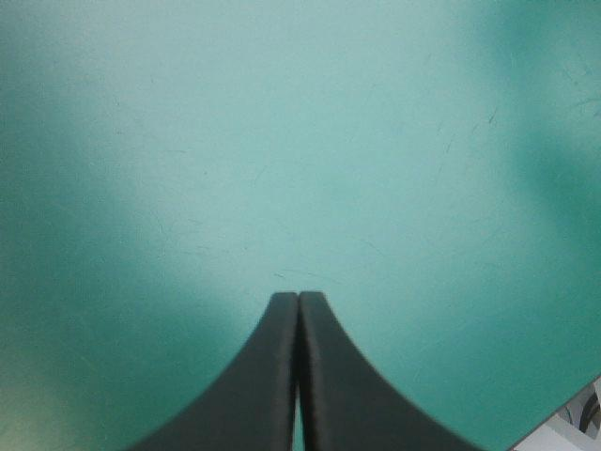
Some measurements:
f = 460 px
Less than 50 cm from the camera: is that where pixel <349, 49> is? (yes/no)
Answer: yes
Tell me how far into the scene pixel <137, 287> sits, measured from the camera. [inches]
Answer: Depth: 13.0 in.
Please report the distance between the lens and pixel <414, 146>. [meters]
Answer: 0.391 m from the camera.
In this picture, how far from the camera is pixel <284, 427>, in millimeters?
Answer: It's 64 mm away.
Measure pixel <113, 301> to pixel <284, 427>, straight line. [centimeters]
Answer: ~29.2 cm
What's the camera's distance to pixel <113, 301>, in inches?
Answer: 12.8 in, roughly.
